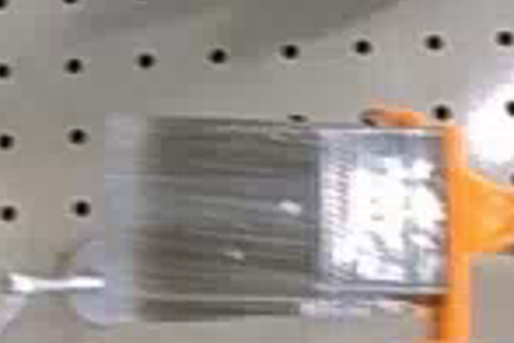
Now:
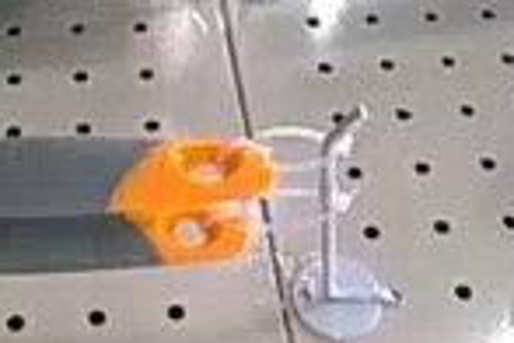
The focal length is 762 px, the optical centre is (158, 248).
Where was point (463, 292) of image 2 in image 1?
out of view
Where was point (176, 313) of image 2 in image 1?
out of view
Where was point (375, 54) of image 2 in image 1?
out of view
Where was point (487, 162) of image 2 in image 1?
out of view
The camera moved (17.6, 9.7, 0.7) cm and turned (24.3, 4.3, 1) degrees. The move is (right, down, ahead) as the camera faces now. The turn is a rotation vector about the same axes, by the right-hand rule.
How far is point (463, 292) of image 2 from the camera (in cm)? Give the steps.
Match in image 1: out of view, so can't triangulate
Depth ≈ 29.2 cm
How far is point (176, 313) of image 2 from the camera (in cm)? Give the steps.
Match in image 1: out of view, so can't triangulate
Depth ≈ 28.3 cm
